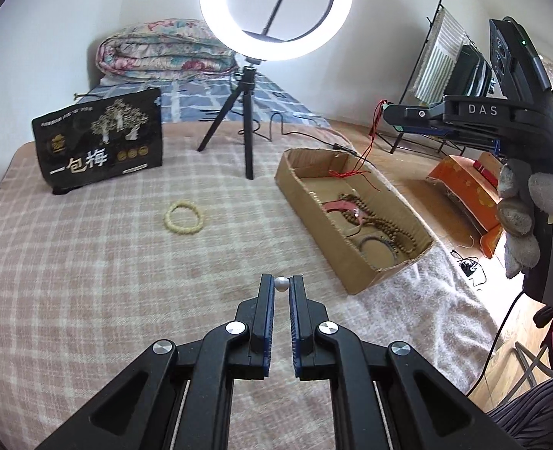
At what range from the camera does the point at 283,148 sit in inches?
21.12

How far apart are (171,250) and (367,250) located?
11.24 inches

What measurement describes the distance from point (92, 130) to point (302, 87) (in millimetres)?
1756

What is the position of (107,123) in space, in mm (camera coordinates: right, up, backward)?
(-265, 158, -274)

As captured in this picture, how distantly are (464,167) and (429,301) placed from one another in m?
1.572

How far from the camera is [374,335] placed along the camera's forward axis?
0.252 meters

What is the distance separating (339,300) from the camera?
0.916 feet

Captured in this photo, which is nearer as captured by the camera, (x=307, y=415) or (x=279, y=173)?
(x=307, y=415)

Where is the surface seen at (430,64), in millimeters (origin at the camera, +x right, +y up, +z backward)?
(1275, 1324, -1293)

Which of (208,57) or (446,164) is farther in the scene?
(446,164)

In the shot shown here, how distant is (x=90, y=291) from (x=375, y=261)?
389mm

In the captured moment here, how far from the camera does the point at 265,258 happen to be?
0.996ft

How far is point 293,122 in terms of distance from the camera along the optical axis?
0.732m

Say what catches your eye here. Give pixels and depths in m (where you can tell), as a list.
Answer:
- folded quilt (164, 53): 0.770 m
- black tripod (248, 114): 0.382 m
- small white pearl bead (281, 283): 0.121 m
- black snack bag (99, 150): 0.292 m
- red cord (362, 160)
- box (310, 206): 0.326 m

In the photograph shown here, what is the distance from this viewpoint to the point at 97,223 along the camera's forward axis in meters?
0.264

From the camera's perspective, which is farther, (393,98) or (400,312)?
(393,98)

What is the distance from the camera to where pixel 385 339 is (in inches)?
9.85

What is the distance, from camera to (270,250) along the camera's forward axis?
0.314 meters
